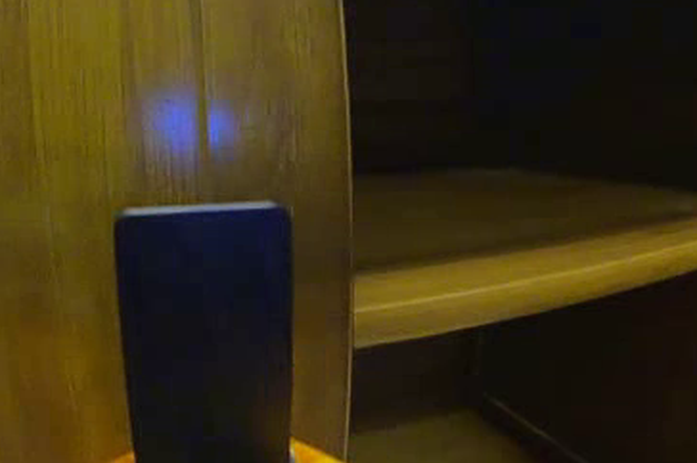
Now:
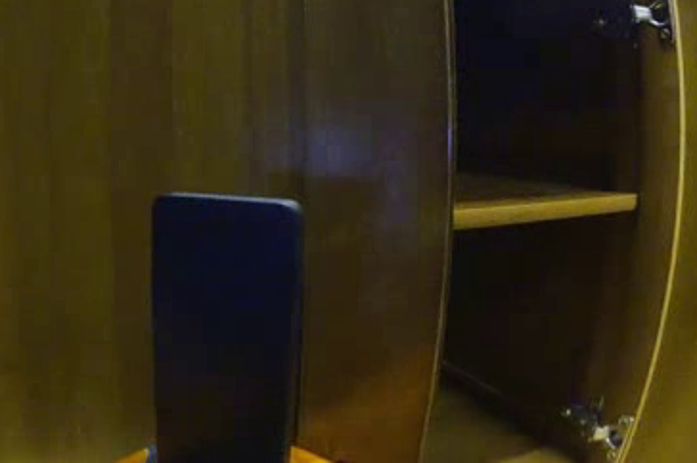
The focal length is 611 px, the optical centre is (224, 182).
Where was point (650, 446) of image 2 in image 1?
out of view
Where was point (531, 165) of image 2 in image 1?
[645, 160]
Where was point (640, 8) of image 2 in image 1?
out of view
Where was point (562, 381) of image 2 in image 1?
out of view
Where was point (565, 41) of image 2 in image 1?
out of view
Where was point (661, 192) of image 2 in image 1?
out of view
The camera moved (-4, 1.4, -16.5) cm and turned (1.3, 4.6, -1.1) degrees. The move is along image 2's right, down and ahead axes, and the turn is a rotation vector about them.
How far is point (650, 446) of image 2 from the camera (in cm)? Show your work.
In image 1: out of view, so can't triangulate
Estimated depth ≈ 34.4 cm
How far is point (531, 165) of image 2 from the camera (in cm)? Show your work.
In image 1: (645, 160)
Lens distortion: too large to triangulate
Estimated depth ≈ 50.4 cm
